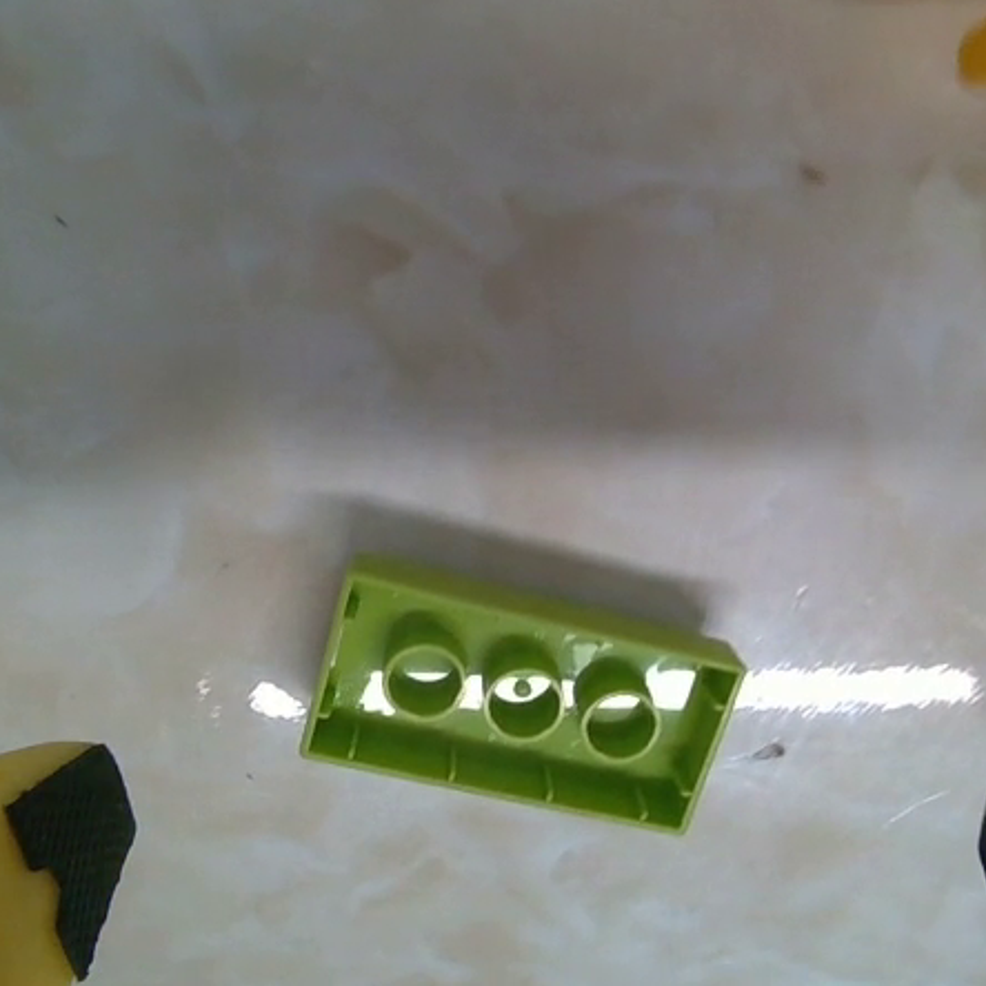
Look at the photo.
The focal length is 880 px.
The fingertips would draw level with the lime green lego near (474,687) after a forward move of 1.6 inches.
Relative to the gripper, the lime green lego near (474,687) is on the left.
